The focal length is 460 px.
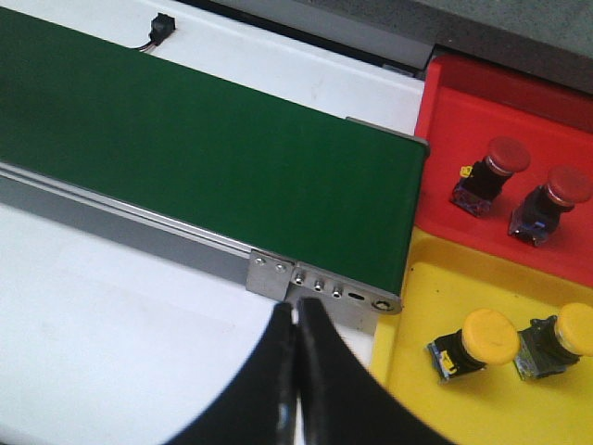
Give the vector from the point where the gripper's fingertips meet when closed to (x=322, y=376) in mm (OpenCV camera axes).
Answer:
(2, -4, -38)

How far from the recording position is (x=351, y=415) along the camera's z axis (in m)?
0.067

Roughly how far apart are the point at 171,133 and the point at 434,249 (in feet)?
0.798

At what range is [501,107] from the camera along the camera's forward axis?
1.760 feet

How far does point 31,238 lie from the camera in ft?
1.246

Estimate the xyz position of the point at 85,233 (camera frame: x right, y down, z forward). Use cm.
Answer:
(-17.6, 1.8, 38.8)

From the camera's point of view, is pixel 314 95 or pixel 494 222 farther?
pixel 314 95

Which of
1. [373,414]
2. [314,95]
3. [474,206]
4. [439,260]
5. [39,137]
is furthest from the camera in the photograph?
[314,95]

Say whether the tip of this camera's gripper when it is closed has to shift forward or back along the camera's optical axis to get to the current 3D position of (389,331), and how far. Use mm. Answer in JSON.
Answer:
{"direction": "forward", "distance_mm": 225}

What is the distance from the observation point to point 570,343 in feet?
1.016

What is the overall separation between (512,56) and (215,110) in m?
0.321

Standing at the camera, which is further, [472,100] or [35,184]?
[472,100]

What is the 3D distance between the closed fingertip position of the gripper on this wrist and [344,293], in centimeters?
21.3

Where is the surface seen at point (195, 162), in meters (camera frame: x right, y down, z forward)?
(-0.076, -0.038, 0.356)

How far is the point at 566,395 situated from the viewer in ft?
1.185

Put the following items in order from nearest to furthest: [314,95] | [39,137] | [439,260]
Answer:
[39,137]
[439,260]
[314,95]

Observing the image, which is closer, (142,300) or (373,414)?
(373,414)

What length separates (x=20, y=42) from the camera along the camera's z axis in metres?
0.403

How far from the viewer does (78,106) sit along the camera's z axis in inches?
14.62

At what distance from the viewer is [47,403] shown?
31.5cm

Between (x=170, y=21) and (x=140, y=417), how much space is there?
16.55 inches

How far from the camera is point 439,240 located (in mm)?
394

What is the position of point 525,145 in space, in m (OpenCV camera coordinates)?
(0.257, -0.074, 0.508)

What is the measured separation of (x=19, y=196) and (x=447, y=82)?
461mm

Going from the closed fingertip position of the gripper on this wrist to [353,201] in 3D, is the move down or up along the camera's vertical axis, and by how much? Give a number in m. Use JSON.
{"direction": "up", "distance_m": 0.040}

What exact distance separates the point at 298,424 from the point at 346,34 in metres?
0.438

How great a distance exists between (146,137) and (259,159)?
91 mm
